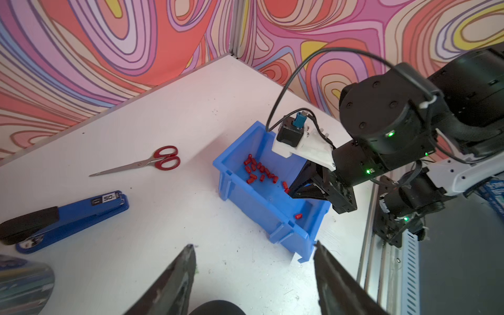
How far across, left or right, is the blue plastic bin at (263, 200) from the jaws? right by 18 millimeters
Is the blue stapler leftward or rightward of the gripper? left
What advance is still needed to bring the fingertips level with the blue plastic bin? 178 millimeters
Along the gripper's forward direction, how far do the fingertips have left to the blue stapler? 145 millimeters
